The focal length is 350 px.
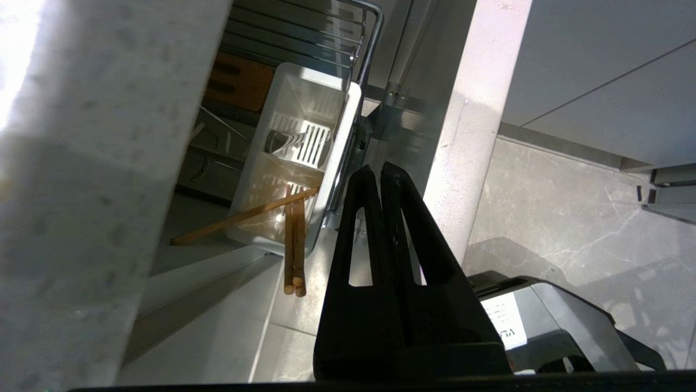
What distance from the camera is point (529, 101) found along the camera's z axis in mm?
651

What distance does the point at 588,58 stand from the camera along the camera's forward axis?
48.6cm

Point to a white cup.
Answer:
[304, 142]

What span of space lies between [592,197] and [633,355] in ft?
1.290

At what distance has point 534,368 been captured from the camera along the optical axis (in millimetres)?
632

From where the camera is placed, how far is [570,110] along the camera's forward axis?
25.64 inches

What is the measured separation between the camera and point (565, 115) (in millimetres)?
675

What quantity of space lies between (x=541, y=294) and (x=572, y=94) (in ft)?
1.164

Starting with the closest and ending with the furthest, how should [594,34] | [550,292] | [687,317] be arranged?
[594,34], [550,292], [687,317]

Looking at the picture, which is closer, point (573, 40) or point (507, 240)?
point (573, 40)

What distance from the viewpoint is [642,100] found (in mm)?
566

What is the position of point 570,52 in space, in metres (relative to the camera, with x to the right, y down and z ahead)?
(0.313, -0.207, 0.480)

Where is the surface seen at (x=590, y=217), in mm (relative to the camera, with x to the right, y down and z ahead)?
(626, 38, 884)

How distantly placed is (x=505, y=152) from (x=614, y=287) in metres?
0.438

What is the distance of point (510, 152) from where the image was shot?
881 millimetres

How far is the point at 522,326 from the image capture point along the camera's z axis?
2.089 ft

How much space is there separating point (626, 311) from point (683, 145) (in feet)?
1.430

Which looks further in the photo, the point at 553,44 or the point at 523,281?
the point at 523,281

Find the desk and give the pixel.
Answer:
[82,179]
